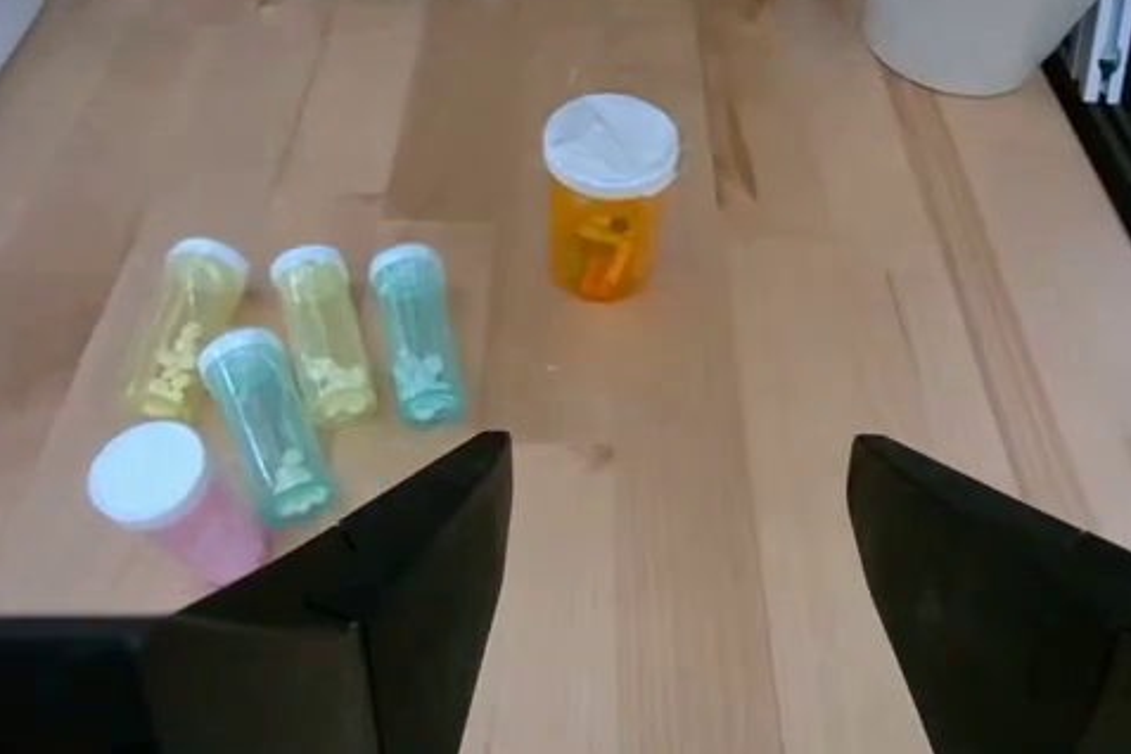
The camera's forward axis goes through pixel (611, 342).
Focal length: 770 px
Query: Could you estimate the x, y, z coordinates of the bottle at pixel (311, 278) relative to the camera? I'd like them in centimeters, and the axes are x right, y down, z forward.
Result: (-10.5, -2.3, 26.9)
